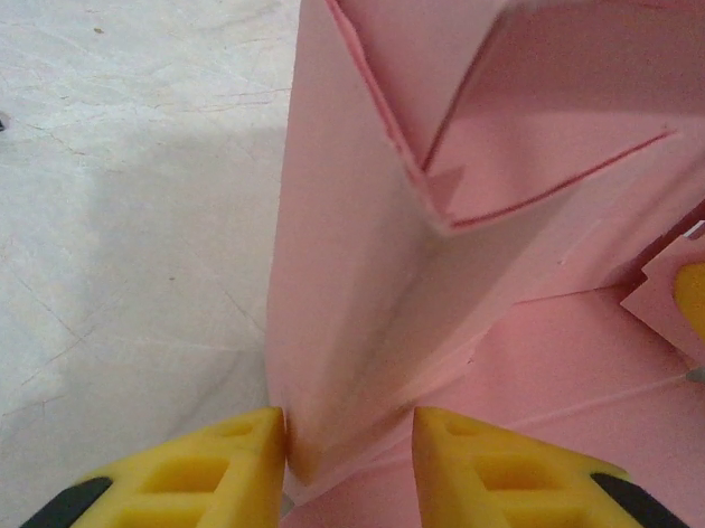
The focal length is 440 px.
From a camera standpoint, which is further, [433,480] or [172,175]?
[172,175]

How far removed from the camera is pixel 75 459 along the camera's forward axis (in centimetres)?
10.7

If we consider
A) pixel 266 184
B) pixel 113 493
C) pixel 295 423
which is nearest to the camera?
pixel 113 493

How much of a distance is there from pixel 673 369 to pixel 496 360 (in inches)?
3.07

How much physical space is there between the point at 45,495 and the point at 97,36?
0.180m

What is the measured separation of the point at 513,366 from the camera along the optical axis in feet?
0.490

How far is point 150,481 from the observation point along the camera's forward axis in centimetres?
6.3

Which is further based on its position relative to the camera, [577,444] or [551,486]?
[577,444]

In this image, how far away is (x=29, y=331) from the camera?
0.119 metres

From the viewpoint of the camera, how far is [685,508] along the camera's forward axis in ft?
0.462

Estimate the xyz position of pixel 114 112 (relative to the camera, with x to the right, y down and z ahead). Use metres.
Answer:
(-0.092, -0.059, 0.167)

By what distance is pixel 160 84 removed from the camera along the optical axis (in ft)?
0.591

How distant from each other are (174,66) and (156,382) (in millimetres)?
138

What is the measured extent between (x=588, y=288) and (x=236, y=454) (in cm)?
15.4

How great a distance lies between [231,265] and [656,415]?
0.518 ft

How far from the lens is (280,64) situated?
20.4 centimetres

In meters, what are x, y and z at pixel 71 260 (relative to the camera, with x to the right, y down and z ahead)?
(-0.087, -0.001, 0.133)

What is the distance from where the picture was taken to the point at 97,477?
6.3 centimetres

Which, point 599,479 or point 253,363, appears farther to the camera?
point 253,363

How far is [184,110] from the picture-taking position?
17.6 cm

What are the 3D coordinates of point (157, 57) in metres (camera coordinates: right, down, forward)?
(-0.085, -0.090, 0.188)

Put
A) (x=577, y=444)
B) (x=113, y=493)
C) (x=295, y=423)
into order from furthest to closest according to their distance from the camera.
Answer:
(x=577, y=444) > (x=295, y=423) > (x=113, y=493)

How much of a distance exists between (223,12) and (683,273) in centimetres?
22.6
